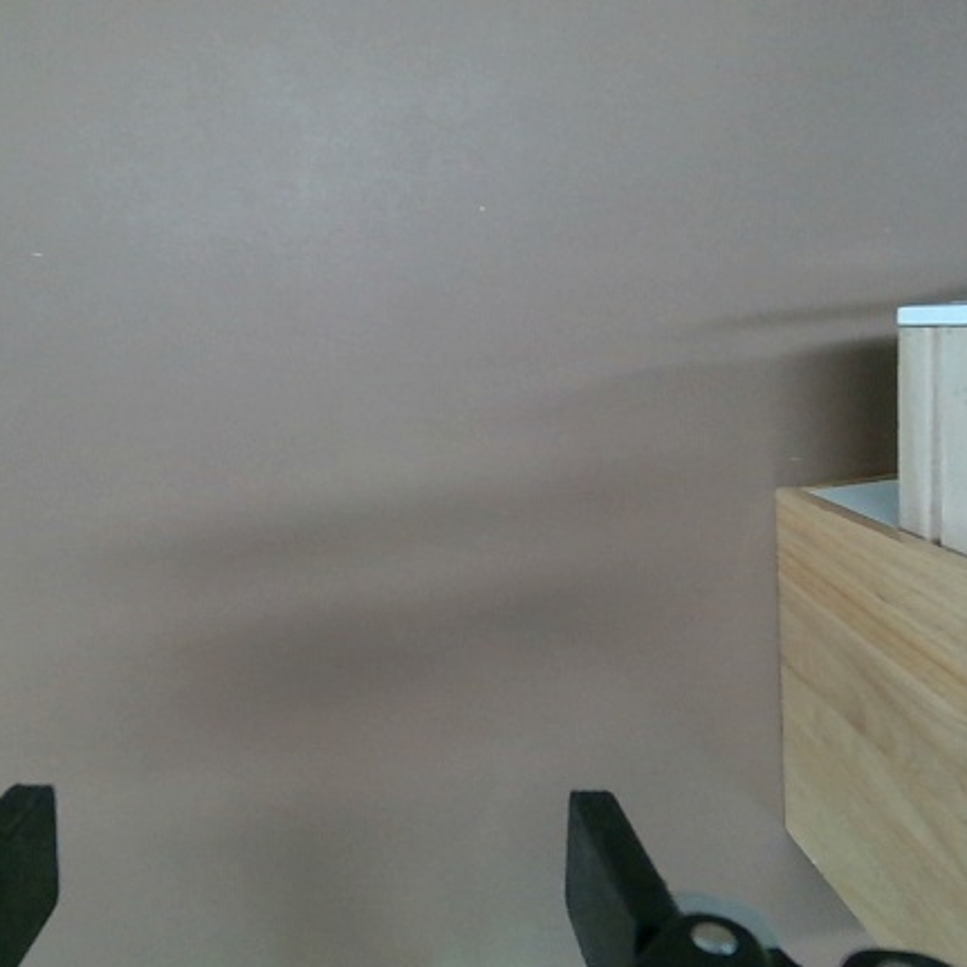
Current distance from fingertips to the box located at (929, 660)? Close to 0.388m.
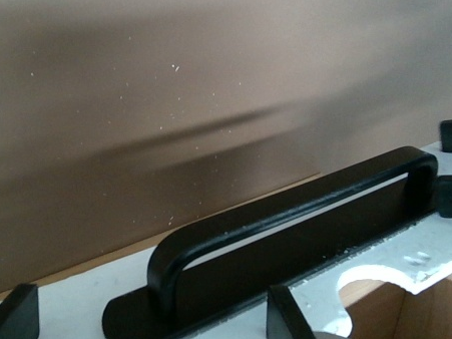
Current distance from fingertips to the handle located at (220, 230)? Close to 0.039m.
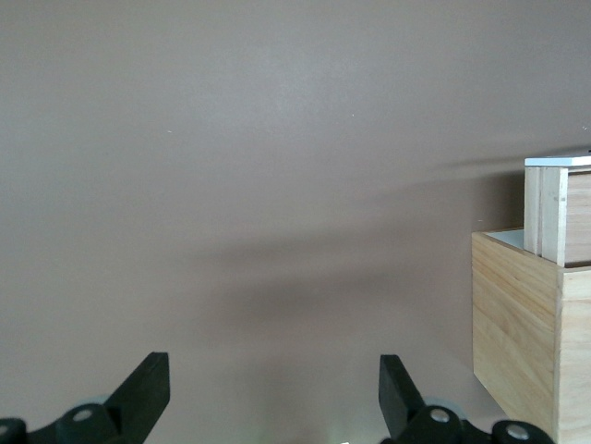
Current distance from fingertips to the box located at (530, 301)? Close to 0.402m.
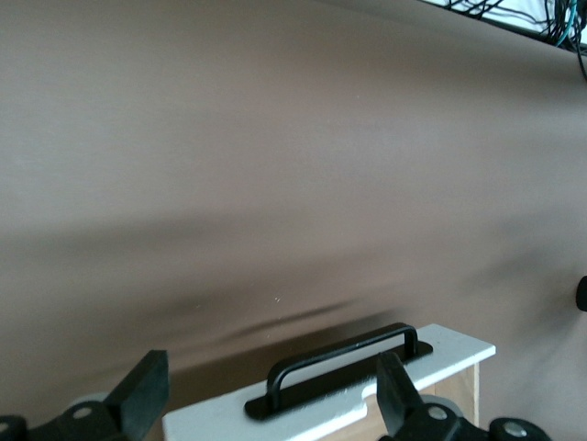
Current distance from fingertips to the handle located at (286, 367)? Close to 0.148m.
